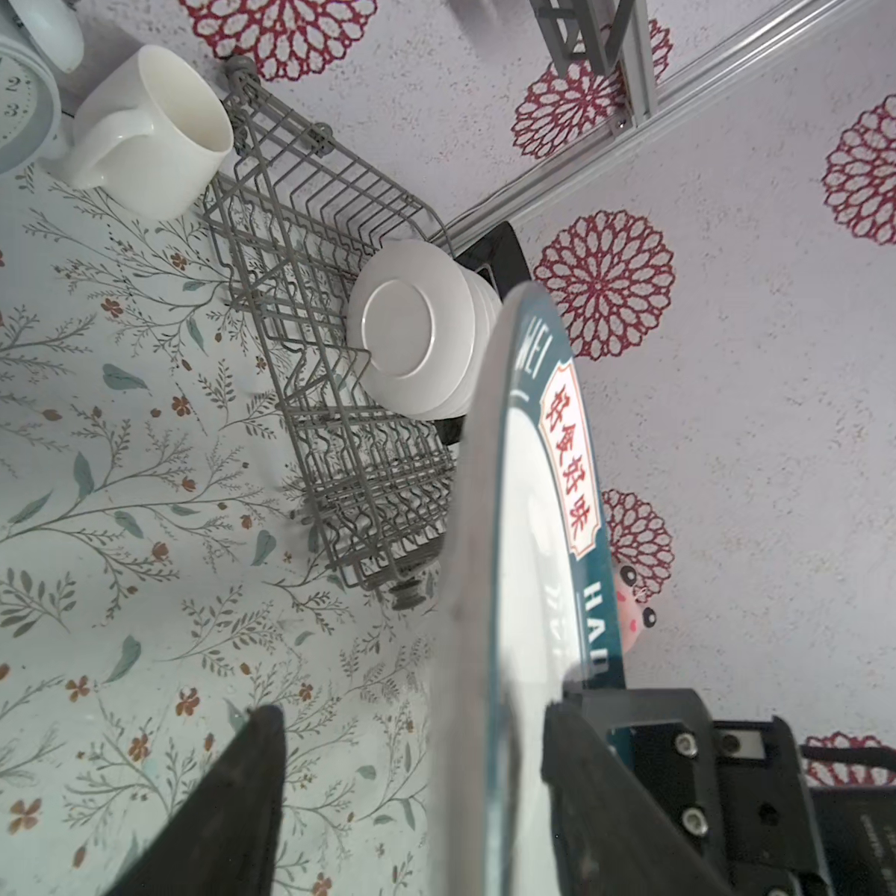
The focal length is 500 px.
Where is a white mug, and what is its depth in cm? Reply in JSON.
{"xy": [151, 141], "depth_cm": 34.4}
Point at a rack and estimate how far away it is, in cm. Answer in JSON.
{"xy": [305, 210], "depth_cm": 61.2}
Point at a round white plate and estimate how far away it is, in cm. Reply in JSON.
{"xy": [410, 303], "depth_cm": 53.2}
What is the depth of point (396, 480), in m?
0.581
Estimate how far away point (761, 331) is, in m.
0.657
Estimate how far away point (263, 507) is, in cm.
41.1
